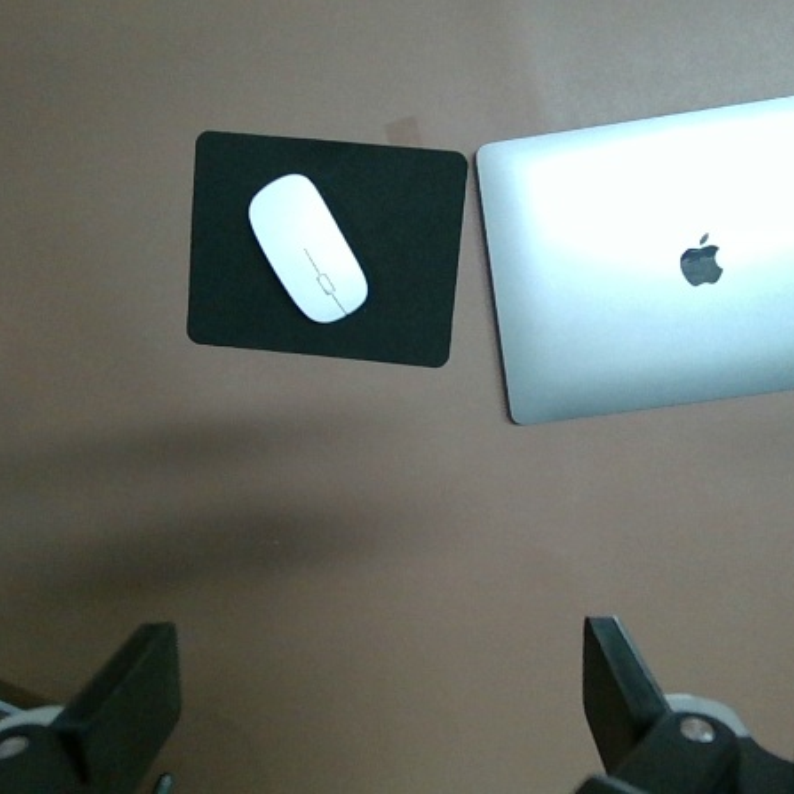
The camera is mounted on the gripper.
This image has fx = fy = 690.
[request] The laptop lid near <709, 253> is to the right of the end effector, true? (yes/no)
[reply] yes
[request] What is the remaining forward travel for the fingers to reach the laptop lid near <709, 253>, in metres? Roughly is fine. Reply in plain English.
[reply] For the fingertips to be even with the laptop lid near <709, 253>, the arm must advance 0.35m.
[request] In the image seen by the wrist camera, must the arm shift upward or downward to aim at the laptop lid near <709, 253>? Reply in plain English.
[reply] The gripper, to aim squarely at the laptop lid near <709, 253>, must move in the image up.
